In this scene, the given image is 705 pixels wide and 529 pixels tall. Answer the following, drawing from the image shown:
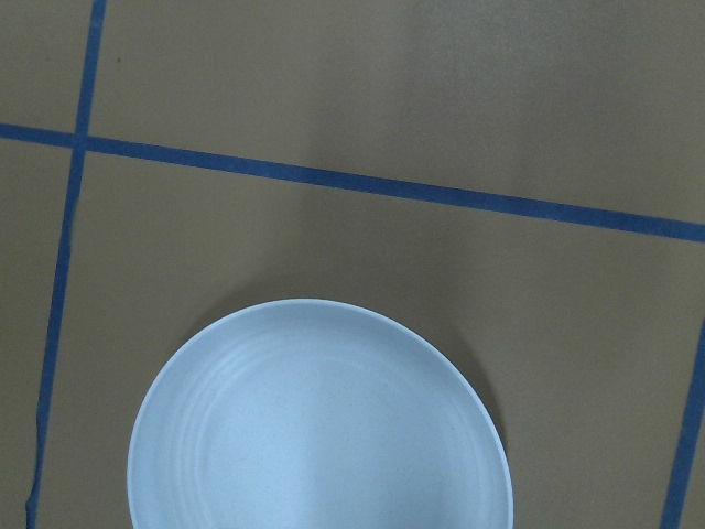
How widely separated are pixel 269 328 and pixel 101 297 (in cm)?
12.3

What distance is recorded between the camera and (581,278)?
290 mm

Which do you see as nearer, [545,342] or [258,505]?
[545,342]

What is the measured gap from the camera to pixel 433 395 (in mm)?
291

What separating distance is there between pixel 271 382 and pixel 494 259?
15.3 cm

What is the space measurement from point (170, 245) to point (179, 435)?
11.9 cm

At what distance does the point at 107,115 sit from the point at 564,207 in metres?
0.291

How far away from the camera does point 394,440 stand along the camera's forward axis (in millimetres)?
303

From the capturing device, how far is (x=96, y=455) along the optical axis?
0.342m

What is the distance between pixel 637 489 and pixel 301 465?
0.195 meters

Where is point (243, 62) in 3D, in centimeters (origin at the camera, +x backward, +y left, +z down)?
(-31.6, 6.8, -12.4)

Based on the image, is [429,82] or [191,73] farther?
[191,73]

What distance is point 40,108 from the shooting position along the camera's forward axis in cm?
33.8

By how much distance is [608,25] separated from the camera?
0.928ft

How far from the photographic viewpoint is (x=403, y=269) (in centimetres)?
30.7

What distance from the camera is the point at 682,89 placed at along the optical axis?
278mm

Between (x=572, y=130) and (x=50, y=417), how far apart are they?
380 mm

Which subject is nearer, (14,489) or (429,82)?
(429,82)

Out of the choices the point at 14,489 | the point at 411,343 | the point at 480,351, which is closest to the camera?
the point at 411,343

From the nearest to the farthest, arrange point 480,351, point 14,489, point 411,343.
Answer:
1. point 411,343
2. point 480,351
3. point 14,489

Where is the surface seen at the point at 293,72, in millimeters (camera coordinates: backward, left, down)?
(-311, 37, -116)

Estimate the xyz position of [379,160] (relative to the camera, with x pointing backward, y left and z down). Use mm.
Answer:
(-305, -15, -61)

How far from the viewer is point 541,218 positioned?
292 mm
